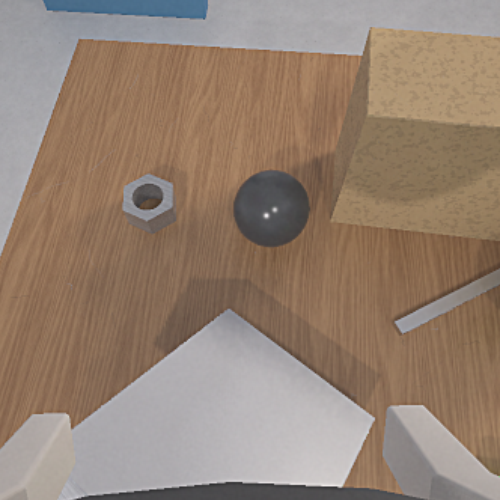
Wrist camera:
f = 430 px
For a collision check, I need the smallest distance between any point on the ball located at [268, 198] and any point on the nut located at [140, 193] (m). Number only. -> 0.048
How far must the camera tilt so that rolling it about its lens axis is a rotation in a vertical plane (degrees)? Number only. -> 62
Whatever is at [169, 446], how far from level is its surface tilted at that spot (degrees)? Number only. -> 34
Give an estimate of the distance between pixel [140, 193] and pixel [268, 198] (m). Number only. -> 0.115
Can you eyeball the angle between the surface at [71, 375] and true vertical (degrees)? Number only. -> 90
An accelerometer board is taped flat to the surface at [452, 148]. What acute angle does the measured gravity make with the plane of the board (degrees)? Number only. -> 0
